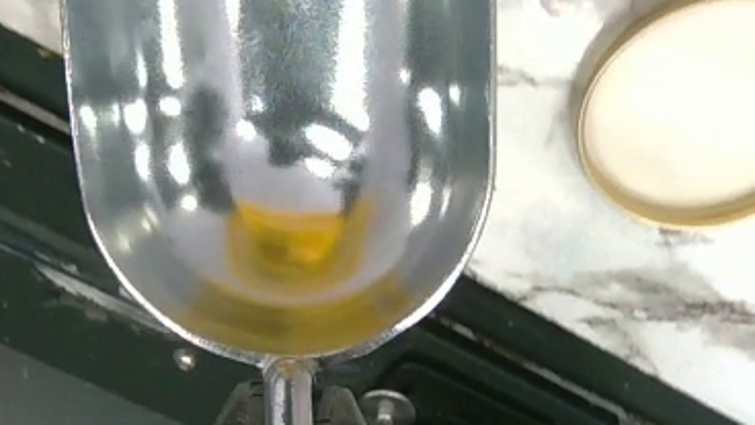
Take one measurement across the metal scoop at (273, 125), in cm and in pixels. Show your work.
True size ≈ 5.9 cm
Opposite edges: (72, 125), (489, 125)
Apparent size = 489 - 72 = 417 px
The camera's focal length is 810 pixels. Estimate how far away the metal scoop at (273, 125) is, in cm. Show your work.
Depth = focal length * true size / apparent size = 810 * 5.9 / 417 = 11.5 cm
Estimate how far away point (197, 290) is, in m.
0.117
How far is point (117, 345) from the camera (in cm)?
38.1
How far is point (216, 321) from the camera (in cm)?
11.6
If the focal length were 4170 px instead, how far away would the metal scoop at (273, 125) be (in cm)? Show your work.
Depth = focal length * true size / apparent size = 4170 * 5.9 / 417 = 59.0 cm
